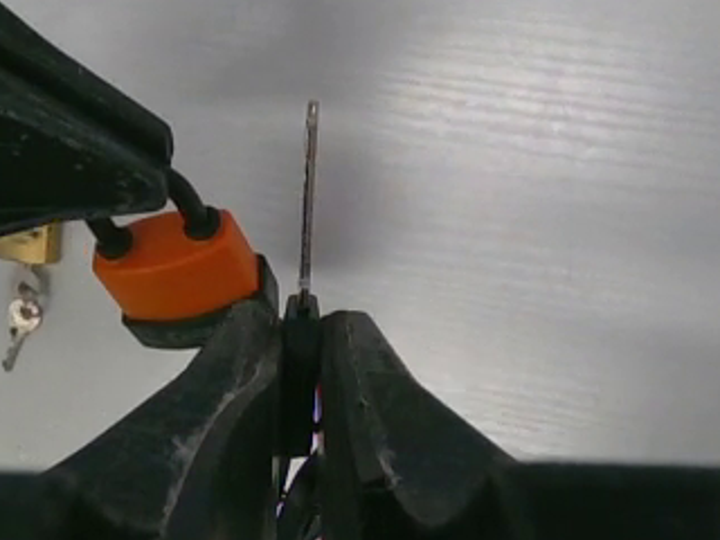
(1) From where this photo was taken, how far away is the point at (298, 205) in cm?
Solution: roughly 32.6 cm
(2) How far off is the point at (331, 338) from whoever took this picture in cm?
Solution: roughly 12.4 cm
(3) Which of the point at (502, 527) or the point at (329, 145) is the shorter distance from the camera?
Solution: the point at (502, 527)
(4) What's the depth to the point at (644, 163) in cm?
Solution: roughly 28.8 cm
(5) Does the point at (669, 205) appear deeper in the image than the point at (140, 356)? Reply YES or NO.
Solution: NO
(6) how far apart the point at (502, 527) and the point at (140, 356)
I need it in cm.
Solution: roughly 33.0 cm
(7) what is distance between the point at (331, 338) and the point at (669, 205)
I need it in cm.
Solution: roughly 19.5 cm
